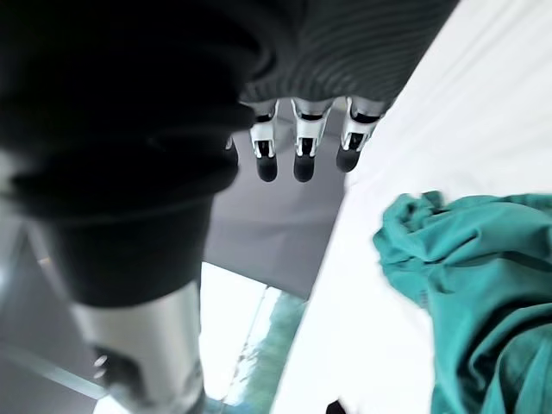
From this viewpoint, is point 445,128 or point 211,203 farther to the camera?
point 445,128

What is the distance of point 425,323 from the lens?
30.1 centimetres

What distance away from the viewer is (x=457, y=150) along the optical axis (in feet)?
1.185

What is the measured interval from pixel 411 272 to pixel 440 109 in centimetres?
30.1

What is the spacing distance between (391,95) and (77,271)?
0.102m

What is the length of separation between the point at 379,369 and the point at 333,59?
1.355 ft

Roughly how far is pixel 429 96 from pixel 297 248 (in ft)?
3.274

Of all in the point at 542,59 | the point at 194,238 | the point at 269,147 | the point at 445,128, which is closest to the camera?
the point at 194,238

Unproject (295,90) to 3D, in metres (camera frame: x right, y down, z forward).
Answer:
(0.008, -0.038, 0.078)

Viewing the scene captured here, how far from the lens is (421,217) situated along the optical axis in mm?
331

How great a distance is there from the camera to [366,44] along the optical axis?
6.3 cm

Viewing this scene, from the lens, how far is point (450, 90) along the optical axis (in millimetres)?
428

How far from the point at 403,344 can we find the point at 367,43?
0.365m

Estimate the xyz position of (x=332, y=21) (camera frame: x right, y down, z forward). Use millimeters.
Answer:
(13, -42, 55)

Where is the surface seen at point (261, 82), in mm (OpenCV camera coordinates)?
(-2, -36, 70)

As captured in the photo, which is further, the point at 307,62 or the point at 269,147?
the point at 269,147

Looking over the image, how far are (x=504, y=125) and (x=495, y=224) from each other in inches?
6.69

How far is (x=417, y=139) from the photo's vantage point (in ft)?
1.585

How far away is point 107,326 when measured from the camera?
0.206 feet

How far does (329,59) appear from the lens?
0.218 feet

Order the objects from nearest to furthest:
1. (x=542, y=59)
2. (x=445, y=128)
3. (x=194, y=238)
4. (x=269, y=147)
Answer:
(x=194, y=238), (x=269, y=147), (x=542, y=59), (x=445, y=128)

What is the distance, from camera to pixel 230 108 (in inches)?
2.20
